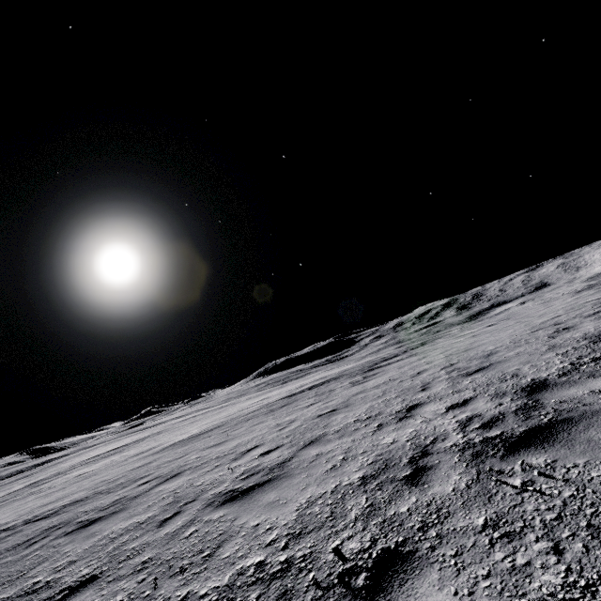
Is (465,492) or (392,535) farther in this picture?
(465,492)

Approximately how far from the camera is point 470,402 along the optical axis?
17.1 feet

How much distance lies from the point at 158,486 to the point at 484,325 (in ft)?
67.3

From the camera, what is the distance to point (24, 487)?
2227 centimetres

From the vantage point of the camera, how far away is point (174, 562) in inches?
142

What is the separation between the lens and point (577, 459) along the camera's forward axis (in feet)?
9.00

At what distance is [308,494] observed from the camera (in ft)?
13.1

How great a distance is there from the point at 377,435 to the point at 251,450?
3.69 metres

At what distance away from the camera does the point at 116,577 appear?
12.3 feet

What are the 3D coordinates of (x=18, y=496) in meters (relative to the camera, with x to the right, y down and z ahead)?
(-16.84, 11.69, 17.94)

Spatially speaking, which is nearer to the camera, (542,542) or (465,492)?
(542,542)

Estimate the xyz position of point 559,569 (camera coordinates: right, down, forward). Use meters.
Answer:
(1.60, 1.66, 1.86)

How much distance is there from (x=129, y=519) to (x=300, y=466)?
3.49 meters

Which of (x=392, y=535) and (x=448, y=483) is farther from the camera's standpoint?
(x=448, y=483)

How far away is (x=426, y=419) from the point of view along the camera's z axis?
5152mm

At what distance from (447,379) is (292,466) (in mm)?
4398

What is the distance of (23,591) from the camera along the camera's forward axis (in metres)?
4.34

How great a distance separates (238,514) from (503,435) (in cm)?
363

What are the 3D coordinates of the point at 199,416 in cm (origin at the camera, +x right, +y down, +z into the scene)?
(-1061, 1219, 3158)

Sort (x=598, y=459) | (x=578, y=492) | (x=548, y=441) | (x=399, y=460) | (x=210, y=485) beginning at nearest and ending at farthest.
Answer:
(x=578, y=492) → (x=598, y=459) → (x=548, y=441) → (x=399, y=460) → (x=210, y=485)

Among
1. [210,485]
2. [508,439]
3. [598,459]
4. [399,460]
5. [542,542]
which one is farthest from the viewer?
[210,485]

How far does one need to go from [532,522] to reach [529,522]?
0.08ft

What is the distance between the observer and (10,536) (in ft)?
25.4
